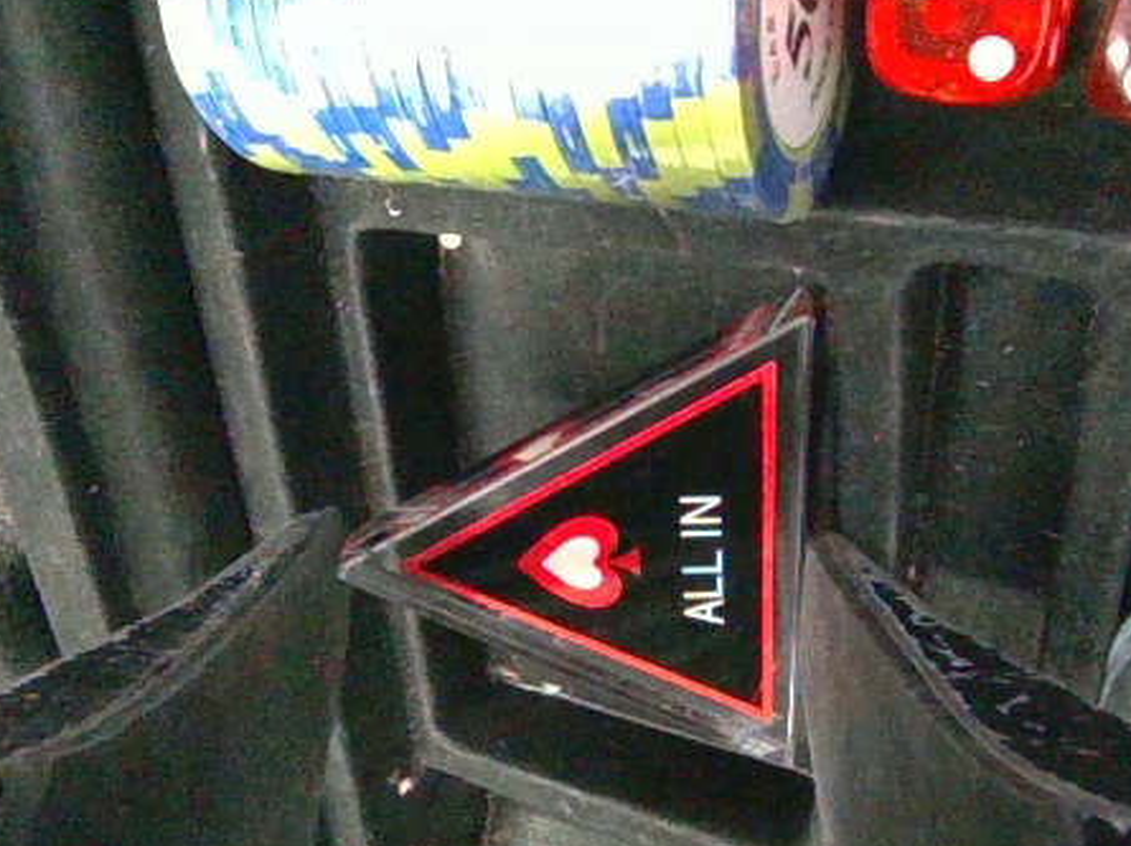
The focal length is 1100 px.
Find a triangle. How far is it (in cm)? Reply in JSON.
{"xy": [603, 552], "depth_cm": 14.2}
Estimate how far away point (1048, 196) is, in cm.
11.1
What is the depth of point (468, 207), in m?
0.137
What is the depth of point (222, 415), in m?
0.152
